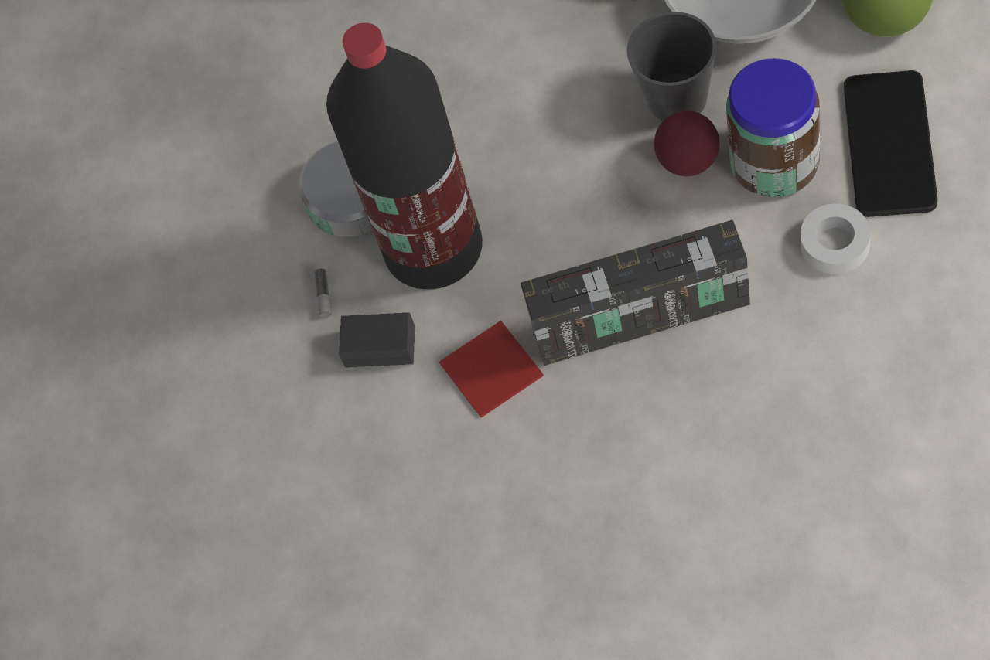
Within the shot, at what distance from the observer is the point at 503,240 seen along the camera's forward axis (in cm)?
178.4

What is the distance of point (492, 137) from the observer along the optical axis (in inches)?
72.21

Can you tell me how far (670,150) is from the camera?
1.75 metres

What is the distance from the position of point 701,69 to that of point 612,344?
270 millimetres

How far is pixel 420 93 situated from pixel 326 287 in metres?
0.27

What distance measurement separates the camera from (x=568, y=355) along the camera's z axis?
1717 millimetres

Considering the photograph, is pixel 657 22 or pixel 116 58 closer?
pixel 657 22

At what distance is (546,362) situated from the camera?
5.637ft

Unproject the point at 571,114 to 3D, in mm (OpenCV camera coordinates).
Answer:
(68, -192, 1834)

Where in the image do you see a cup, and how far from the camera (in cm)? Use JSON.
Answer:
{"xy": [673, 61], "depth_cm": 182.0}

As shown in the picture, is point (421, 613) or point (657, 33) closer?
point (421, 613)

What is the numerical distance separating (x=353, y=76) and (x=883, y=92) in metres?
0.51

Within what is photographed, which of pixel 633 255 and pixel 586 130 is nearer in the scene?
pixel 633 255

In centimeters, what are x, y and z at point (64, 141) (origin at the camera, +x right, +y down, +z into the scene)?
(-39.7, -17.5, 189.9)

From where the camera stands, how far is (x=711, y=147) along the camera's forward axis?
5.741ft

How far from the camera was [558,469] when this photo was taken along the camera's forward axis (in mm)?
1679

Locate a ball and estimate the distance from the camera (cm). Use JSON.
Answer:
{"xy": [686, 143], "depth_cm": 174.2}

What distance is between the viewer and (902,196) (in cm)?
174.0

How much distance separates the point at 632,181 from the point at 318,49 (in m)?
0.33
